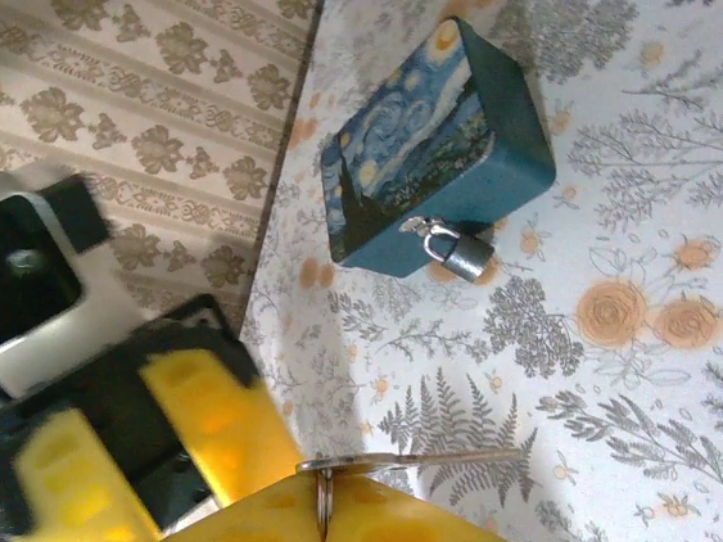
Before the grasp: does the blue tin located at (428, 114) fit within a 40 cm grip aperture? Reply YES or NO. -> YES
nearer the camera? the padlock located at (462, 252) or the table located at (620, 424) -> The table
Depth reading at the blue tin located at (428, 114)? (in centimeters) -> Approximately 36.1 cm
